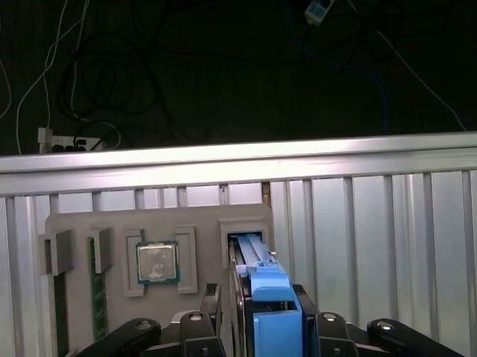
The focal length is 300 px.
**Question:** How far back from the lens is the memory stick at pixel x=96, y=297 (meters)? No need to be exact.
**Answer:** 0.25 m, roughly.

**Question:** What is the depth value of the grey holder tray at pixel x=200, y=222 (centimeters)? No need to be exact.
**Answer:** Its depth is about 27 cm.

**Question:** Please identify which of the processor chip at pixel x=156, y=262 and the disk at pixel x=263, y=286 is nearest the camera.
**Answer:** The disk is nearer.

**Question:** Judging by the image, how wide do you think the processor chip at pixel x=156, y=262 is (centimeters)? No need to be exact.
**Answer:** 4 cm, roughly.

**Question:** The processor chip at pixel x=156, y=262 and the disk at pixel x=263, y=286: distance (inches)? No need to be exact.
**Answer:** Straight line: 6 in.

